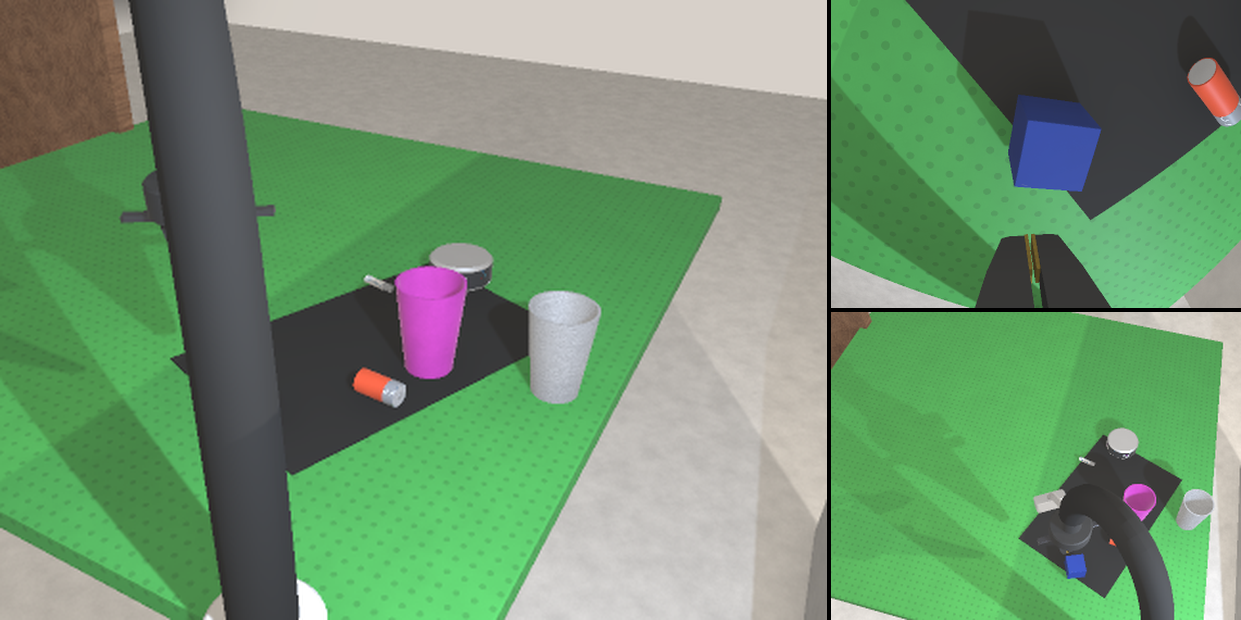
(1) For the surface at column 1007, row 159 and the cube at column 1051, row 144, whose distance to the camera is larger?
(A) the surface at column 1007, row 159 (B) the cube at column 1051, row 144
Solution: (A) the surface at column 1007, row 159
(2) Next: depth of the battery at column 1216, row 92 minus depth of the surface at column 1029, row 130.
(A) 2.8 centimetres (B) 1.4 centimetres
Solution: (A) 2.8 centimetres
(3) Check: the surface at column 1181, row 36 nearer than 30 centimetres to camera?
(A) No (B) Yes
Solution: (B) Yes
(4) What is the depth value of the surface at column 990, row 182?
(A) 22.8 centimetres (B) 15.4 centimetres
Solution: (A) 22.8 centimetres
(5) The surface at column 906, row 134 nearer to the lens than the surface at column 1191, row 183?
(A) No (B) Yes
Solution: (B) Yes
(6) Looking at this photo, what's the depth of the surface at column 1059, row 233?
(A) 9.4 centimetres (B) 26.5 centimetres (C) 15.8 centimetres
Solution: (B) 26.5 centimetres
